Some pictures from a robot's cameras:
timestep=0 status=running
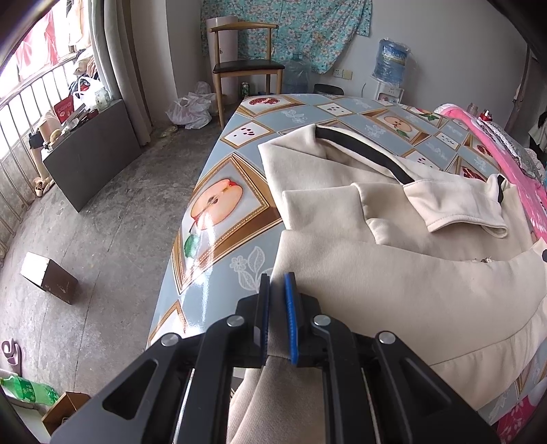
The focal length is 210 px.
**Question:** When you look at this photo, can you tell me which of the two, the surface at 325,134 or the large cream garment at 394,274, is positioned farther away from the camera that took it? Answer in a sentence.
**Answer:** Of the surface at 325,134 and the large cream garment at 394,274, the one sitting further away is the surface at 325,134.

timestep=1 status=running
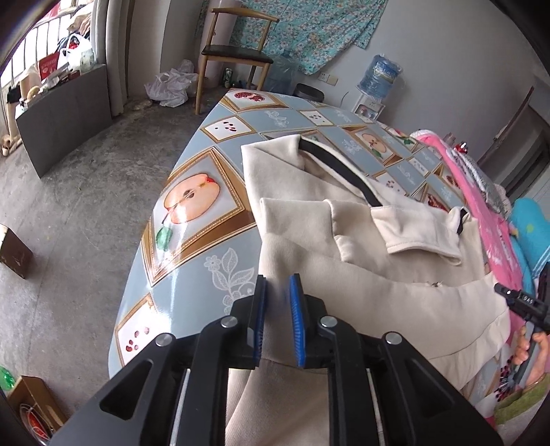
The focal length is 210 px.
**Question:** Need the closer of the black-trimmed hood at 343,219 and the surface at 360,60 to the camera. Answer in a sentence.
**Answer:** Of the black-trimmed hood at 343,219 and the surface at 360,60, the shallower in depth is the black-trimmed hood at 343,219.

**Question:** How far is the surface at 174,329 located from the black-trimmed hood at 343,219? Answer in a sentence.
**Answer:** In the real scene, the surface at 174,329 and the black-trimmed hood at 343,219 are separated by 187 mm, point to point.

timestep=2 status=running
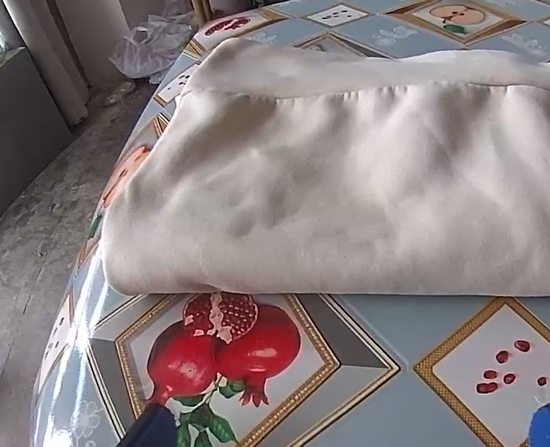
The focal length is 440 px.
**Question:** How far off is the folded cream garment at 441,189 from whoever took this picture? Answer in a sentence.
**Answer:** The photo places the folded cream garment at 441,189 at a depth of 222 mm.

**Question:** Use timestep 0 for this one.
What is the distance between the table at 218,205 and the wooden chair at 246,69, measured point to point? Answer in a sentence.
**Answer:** The actual distance between the table at 218,205 and the wooden chair at 246,69 is close to 1120 mm.

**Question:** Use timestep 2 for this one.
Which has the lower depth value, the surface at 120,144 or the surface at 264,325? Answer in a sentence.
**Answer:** Of the surface at 264,325 and the surface at 120,144, the one nearer the lens is the surface at 264,325.

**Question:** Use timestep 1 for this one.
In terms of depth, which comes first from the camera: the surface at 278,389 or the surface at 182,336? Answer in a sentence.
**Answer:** Checking the surface at 278,389 against the surface at 182,336, the one with less depth is the surface at 278,389.

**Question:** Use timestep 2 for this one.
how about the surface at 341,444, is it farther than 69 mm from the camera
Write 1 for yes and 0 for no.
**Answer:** 1

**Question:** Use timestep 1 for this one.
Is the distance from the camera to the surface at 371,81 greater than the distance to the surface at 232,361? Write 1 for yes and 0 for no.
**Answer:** 1

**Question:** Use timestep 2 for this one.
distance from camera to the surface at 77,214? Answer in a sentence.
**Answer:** The estimated depth of the surface at 77,214 from the camera is 1130 mm.

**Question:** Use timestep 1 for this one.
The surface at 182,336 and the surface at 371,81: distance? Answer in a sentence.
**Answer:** The Euclidean distance from the surface at 182,336 to the surface at 371,81 measures 1943 mm.

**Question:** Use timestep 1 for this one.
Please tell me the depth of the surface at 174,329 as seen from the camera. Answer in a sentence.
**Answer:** Seen from the camera, the surface at 174,329 lies at a depth of 134 mm.

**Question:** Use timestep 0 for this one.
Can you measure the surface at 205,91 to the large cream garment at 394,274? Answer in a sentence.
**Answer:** The distance of the surface at 205,91 from the large cream garment at 394,274 is about 1661 mm.

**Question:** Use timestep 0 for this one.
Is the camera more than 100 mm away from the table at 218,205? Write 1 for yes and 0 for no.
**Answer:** 1

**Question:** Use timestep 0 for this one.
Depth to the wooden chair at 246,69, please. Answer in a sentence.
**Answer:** The distance from the camera to the wooden chair at 246,69 is 911 mm.

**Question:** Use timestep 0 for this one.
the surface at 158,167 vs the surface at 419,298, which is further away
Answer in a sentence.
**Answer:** Of the surface at 158,167 and the surface at 419,298, the one with the larger depth is the surface at 158,167.

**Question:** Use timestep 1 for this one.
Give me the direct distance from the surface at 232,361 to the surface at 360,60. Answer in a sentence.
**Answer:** The actual distance between the surface at 232,361 and the surface at 360,60 is close to 2070 mm.

